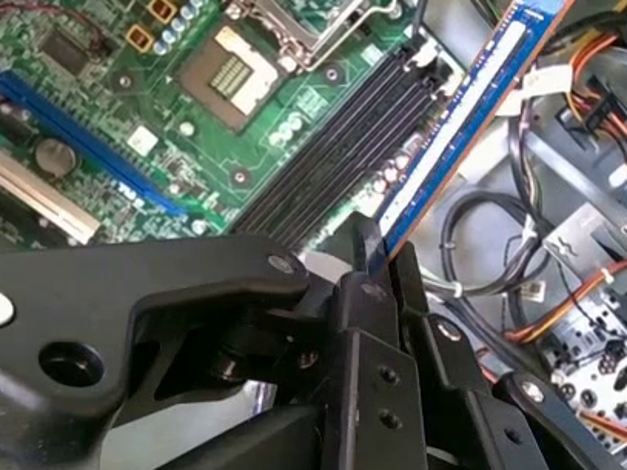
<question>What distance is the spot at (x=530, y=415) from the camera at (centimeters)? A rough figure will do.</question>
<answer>10 centimeters</answer>
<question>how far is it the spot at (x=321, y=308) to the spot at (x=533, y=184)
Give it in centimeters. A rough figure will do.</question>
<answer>23 centimeters</answer>
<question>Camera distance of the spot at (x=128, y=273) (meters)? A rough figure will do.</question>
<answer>0.09 meters</answer>
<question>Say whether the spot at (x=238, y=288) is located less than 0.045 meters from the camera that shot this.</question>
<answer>No</answer>
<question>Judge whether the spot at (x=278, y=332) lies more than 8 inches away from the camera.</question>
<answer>No</answer>
